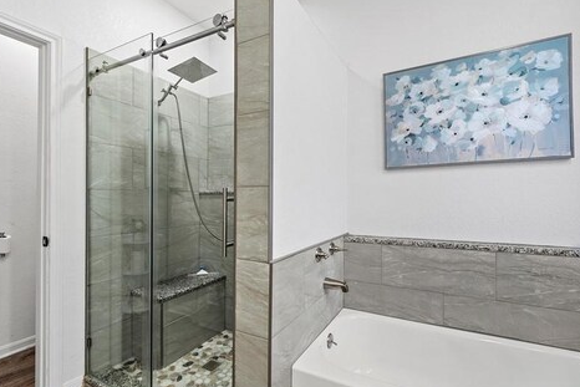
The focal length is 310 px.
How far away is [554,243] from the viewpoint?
1605mm

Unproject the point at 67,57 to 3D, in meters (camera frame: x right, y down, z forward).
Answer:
(-1.32, -0.81, 1.92)

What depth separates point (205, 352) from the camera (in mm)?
2172

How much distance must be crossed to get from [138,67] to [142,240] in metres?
1.08

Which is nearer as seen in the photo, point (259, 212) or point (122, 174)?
point (259, 212)

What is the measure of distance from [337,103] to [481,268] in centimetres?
130

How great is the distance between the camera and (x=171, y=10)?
2582 mm

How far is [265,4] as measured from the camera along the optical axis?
1.31 m

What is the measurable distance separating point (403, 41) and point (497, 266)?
1.47m

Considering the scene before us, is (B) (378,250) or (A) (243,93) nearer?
(A) (243,93)

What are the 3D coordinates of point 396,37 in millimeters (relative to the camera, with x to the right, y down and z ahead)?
(699, -1016, 2024)

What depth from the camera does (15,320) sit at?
8.07 feet

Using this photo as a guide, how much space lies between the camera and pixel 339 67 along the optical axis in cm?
207

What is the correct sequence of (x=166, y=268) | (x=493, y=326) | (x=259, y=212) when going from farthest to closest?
(x=166, y=268) → (x=493, y=326) → (x=259, y=212)

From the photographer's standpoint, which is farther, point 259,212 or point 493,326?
point 493,326

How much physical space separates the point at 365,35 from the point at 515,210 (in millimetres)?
1456

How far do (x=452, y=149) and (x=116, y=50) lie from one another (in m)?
2.19

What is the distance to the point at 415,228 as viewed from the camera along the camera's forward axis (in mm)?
1960

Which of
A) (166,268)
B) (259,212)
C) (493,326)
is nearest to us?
(259,212)

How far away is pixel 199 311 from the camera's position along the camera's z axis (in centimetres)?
218

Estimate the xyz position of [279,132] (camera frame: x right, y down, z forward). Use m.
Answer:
(-0.04, -0.26, 1.36)

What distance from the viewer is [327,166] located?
6.14 ft

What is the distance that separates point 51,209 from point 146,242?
538 mm
